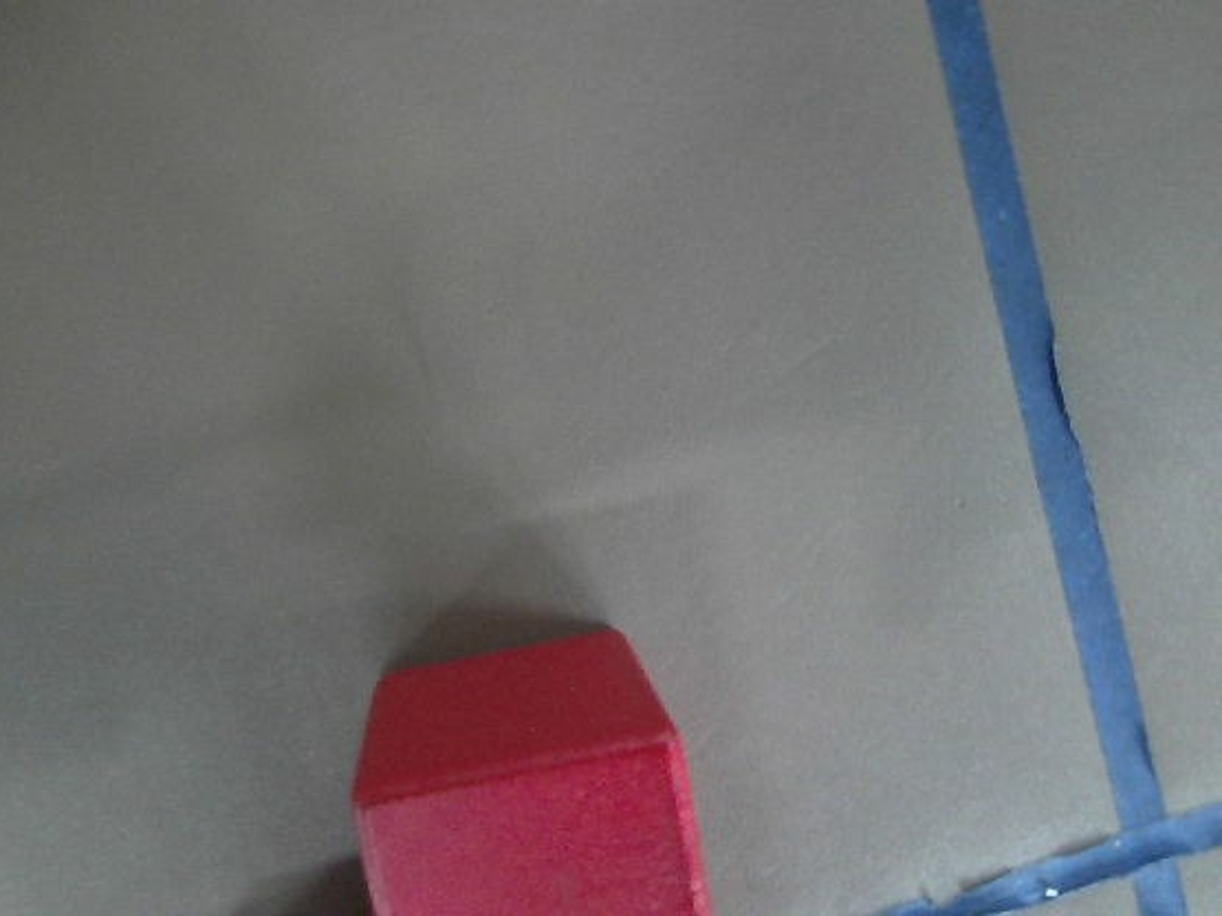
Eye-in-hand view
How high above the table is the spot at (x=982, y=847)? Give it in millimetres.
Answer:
Its height is 0 mm.
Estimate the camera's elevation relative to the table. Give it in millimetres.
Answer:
It's 196 mm up.
